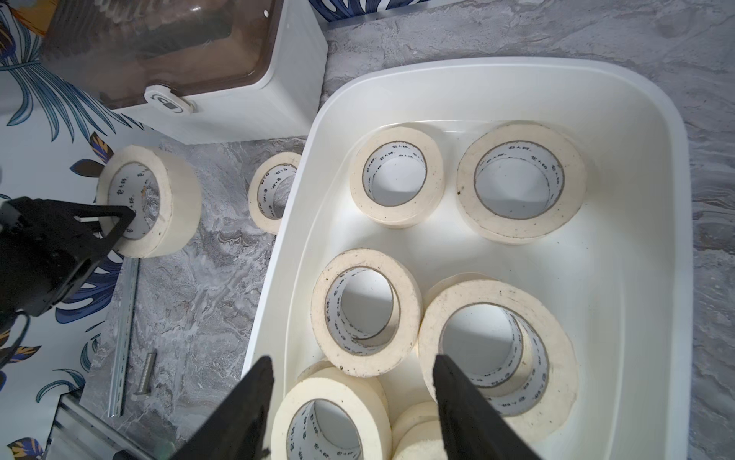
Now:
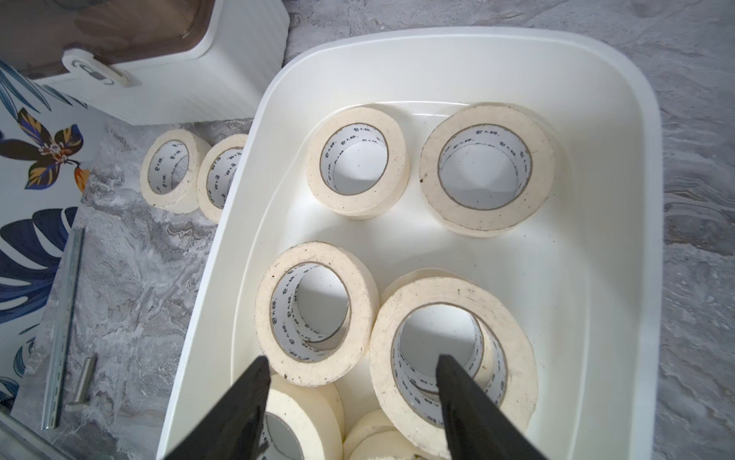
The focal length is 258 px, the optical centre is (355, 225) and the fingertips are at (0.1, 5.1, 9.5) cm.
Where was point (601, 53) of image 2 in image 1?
[628, 80]
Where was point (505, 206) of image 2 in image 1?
[540, 216]
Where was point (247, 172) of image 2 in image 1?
[301, 187]
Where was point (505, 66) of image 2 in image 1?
[537, 90]
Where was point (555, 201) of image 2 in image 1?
[586, 210]
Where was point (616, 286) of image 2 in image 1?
[649, 289]
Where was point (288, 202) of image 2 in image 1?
[332, 212]
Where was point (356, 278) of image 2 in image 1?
[404, 281]
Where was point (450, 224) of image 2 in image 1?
[487, 232]
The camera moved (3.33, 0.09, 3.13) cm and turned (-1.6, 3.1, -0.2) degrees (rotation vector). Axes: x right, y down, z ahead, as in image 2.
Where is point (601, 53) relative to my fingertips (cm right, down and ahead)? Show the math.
Match in image 1: (628, 80)
Lens distortion: small
With the camera's turn undone = (628, 80) rotated by (1.6, -3.1, 0.2) degrees = (604, 79)
Shift in y = 79 − 53 = 26 px
Pixels from centre = 79 − 225 = -146 px
Depth = (focal length × move down − pixels from centre × move ahead) / shift = (258 × 0.09 − (-146) × 3.13) / 26 = (23.22 − (-456.98)) / 26 = 480.2 / 26 = 18.5 cm
Right of the camera ≈ 17.8 cm
Down from the camera ≈ -11.5 cm
Offset = (right, down, depth) − fingertips = (17.8, -11.5, 18.5) − (0.1, 5.1, 9.5) = (17.7, -16.6, 9.0) cm
Between the fingers? no
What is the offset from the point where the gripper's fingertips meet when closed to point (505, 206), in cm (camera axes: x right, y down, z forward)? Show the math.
Match in image 1: (540, 216)
Lens distortion: small
With the camera's turn undone = (540, 216) rotated by (1.6, -3.1, 0.2) degrees = (520, 210)
Shift in x = 520 − 505 = 15 px
Pixels from centre = 520 − 355 = 165 px
Depth = (focal length × move right − pixels from centre × move ahead) / shift = (258 × 3.33 − 165 × 3.13) / 15 = (859.14 − 516.45) / 15 = 342.69 / 15 = 22.8 cm
Right of the camera ≈ 13.3 cm
Down from the camera ≈ -1.5 cm
Offset = (right, down, depth) − fingertips = (13.3, -1.5, 22.8) − (0.1, 5.1, 9.5) = (13.2, -6.6, 13.3) cm
Between the fingers? no
